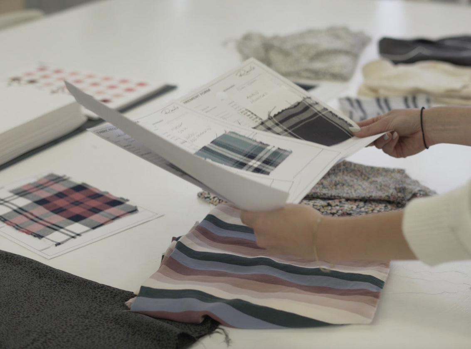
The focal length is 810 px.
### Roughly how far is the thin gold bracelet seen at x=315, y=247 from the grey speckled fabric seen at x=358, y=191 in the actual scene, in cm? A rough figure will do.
Approx. 26 cm.

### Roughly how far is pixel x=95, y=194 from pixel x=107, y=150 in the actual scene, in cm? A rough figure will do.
Approx. 19 cm.

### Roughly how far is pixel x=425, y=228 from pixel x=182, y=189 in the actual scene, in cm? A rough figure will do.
Approx. 49 cm.

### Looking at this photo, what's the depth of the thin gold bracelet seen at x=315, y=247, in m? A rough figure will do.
Approx. 0.92 m.

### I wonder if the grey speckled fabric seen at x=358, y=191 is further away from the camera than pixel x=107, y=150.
No.

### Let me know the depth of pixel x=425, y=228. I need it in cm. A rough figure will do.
Approx. 87 cm.

